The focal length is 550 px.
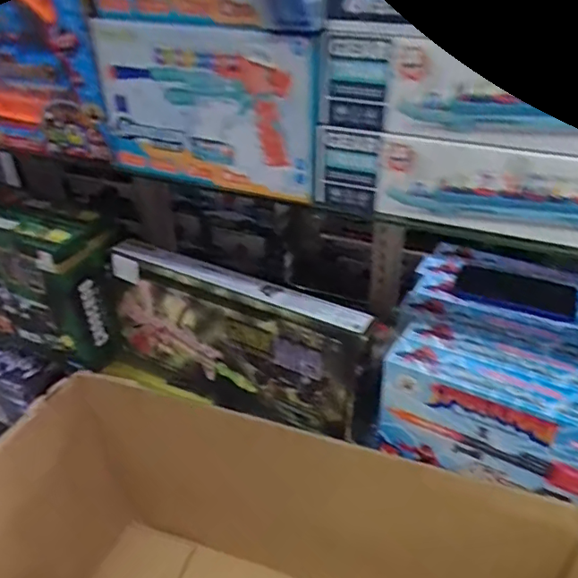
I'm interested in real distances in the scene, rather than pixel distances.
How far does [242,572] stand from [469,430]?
42.6 centimetres

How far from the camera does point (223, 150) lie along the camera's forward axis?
1.853ft

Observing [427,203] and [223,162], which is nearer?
[427,203]

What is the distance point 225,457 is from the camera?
31.49 inches

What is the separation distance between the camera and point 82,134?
0.635m

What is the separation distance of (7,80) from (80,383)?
37.2 centimetres

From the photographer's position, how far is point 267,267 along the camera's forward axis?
1029mm

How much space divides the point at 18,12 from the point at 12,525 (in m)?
0.560

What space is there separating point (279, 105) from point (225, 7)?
9.5cm

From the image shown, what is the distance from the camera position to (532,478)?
65.4cm

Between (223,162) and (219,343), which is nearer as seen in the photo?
(223,162)

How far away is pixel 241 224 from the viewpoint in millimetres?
1066

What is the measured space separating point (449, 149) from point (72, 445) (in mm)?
568

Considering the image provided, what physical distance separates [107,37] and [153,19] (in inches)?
2.22

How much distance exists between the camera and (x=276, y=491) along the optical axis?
816mm

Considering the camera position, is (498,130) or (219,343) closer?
(498,130)

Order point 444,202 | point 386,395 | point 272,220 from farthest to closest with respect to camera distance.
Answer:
point 272,220 → point 386,395 → point 444,202

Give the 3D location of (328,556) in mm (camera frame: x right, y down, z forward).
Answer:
(61, 406, 834)

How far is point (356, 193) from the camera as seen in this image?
539 mm

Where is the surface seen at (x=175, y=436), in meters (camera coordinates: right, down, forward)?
(-0.158, 0.206, 0.767)

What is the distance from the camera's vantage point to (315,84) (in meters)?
0.489

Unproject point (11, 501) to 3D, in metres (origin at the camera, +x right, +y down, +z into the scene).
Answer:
(-0.324, 0.248, 0.640)

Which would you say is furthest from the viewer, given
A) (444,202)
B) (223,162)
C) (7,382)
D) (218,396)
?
(7,382)
